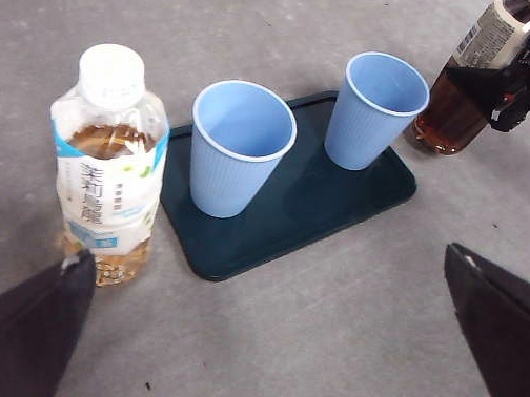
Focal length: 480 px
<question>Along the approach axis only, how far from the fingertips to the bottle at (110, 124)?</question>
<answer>0.137 m.</answer>
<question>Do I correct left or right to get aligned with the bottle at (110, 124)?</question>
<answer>Left.</answer>
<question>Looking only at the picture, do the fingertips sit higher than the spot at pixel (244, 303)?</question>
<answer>Yes.</answer>
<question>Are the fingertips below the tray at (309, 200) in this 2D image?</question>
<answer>Yes.</answer>
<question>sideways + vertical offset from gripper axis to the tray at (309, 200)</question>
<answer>0.038 m to the right / 0.152 m down.</answer>
